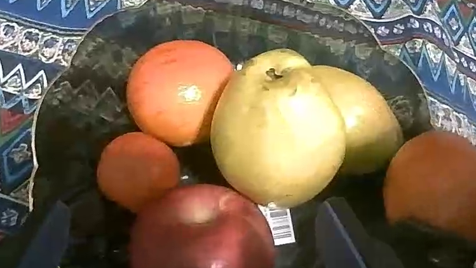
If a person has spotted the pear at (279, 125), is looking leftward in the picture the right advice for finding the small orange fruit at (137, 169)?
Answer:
yes
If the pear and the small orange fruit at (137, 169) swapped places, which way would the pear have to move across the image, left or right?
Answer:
left
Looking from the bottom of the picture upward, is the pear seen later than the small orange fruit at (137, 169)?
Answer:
yes
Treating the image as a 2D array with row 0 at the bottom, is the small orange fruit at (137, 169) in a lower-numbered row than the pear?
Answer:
yes
